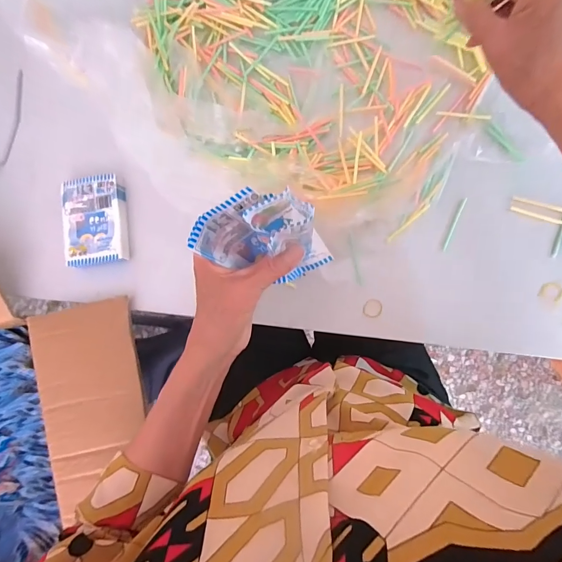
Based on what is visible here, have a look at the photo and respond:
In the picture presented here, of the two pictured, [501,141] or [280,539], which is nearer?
[280,539]

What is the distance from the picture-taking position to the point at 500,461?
0.222 metres

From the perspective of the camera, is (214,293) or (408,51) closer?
(214,293)

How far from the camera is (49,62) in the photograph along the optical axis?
0.415 meters

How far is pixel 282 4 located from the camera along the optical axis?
0.422 metres

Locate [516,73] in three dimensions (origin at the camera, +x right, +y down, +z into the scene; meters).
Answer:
(0.183, -0.161, 0.275)

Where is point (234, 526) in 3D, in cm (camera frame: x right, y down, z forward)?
(-2.9, 15.3, 22.1)

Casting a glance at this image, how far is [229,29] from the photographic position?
1.400ft

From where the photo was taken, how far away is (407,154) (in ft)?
1.328

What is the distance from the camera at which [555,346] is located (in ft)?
1.267

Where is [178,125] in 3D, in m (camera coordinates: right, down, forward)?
(-0.116, -0.177, 0.401)

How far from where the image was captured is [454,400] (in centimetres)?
102.5

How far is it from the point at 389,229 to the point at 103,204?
0.335 meters

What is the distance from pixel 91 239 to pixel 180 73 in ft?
0.725

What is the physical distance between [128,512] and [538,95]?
46.3 cm

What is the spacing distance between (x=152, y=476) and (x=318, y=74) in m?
0.447

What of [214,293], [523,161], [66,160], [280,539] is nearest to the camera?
[280,539]

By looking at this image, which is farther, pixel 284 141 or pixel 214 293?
pixel 284 141

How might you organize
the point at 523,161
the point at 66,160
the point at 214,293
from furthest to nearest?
1. the point at 66,160
2. the point at 523,161
3. the point at 214,293

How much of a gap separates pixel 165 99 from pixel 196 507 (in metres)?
0.402

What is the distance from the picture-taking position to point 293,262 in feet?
0.924

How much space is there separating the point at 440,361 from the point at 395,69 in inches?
33.41

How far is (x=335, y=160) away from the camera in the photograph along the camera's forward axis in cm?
40.4
